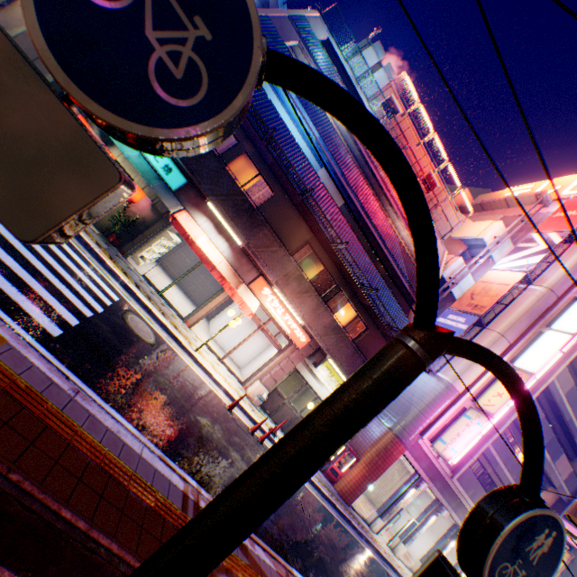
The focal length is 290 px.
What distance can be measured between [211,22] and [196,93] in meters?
0.18

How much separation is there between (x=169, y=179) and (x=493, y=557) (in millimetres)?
13030

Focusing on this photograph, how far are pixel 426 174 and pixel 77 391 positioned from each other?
24818mm

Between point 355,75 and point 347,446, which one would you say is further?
point 355,75

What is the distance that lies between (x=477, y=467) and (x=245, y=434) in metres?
19.6

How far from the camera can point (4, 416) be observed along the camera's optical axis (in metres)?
3.17

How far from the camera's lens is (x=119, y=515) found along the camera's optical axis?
354 centimetres

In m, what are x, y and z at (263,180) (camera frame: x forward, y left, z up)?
(13.27, 1.14, 4.95)

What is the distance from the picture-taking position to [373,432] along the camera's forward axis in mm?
17453

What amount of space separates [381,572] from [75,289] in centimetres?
1711

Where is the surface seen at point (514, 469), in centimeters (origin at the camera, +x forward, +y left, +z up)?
(1912, -1497, -1198)

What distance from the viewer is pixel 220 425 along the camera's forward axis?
891 centimetres

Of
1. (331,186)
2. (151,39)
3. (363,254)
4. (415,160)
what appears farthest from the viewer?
(415,160)

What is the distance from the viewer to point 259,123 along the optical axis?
10656 millimetres

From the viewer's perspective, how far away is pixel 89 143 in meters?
0.72

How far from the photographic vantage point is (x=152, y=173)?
11.4 meters

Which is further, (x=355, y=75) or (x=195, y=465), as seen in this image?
(x=355, y=75)

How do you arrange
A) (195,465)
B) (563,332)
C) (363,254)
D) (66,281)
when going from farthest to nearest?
(563,332) > (363,254) > (66,281) > (195,465)

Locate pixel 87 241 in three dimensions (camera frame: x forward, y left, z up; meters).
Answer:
(9.58, 6.66, 1.57)

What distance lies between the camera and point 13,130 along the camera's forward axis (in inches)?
26.6

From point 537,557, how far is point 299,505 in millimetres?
10565

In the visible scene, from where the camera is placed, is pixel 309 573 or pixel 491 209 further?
pixel 491 209

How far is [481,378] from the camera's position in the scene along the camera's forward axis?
17047 millimetres
